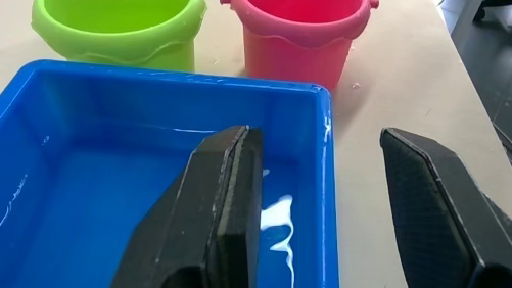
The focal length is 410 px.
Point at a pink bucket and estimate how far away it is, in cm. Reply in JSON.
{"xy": [329, 3], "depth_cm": 38.7}
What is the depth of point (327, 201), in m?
0.22
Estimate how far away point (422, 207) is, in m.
0.07
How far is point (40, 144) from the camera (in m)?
0.26
